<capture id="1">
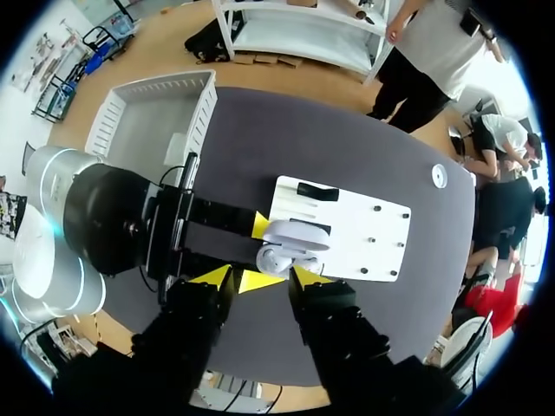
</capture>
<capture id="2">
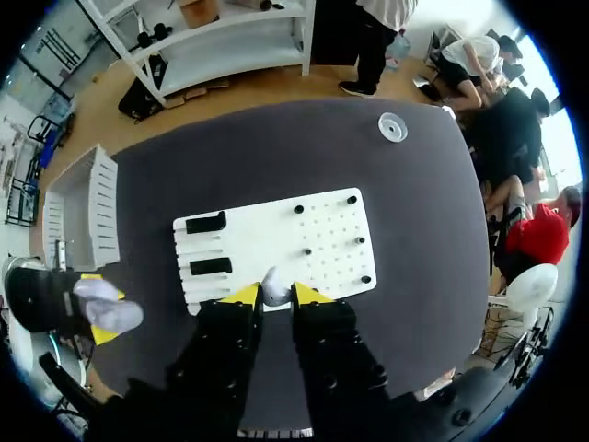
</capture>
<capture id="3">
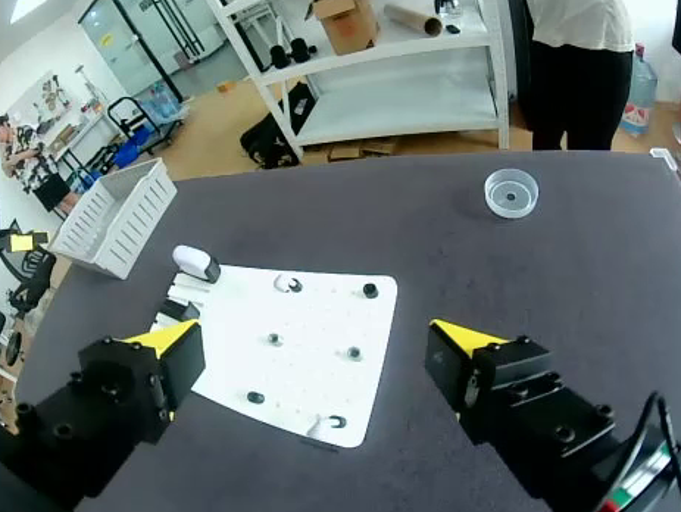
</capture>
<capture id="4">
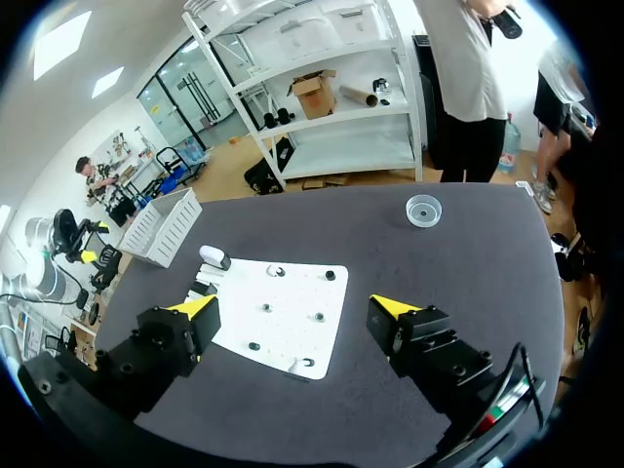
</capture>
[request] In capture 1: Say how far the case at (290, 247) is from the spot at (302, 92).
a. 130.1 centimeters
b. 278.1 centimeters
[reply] a. 130.1 centimeters
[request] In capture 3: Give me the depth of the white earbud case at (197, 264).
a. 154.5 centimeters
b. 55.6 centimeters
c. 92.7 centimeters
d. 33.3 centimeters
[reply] d. 33.3 centimeters
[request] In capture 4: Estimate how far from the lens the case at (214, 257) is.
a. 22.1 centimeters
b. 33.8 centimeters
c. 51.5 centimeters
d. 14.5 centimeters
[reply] b. 33.8 centimeters
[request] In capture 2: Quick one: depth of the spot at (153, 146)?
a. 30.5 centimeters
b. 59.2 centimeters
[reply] a. 30.5 centimeters
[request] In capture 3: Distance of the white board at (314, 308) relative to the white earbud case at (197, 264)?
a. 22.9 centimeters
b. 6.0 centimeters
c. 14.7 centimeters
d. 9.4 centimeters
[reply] c. 14.7 centimeters
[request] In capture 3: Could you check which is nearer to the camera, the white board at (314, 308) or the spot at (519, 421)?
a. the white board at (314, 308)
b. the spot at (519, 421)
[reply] b. the spot at (519, 421)
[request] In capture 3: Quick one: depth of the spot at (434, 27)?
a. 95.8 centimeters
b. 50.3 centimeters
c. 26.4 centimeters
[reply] a. 95.8 centimeters
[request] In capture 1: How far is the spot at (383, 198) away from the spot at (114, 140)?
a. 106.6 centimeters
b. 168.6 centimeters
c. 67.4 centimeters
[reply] c. 67.4 centimeters
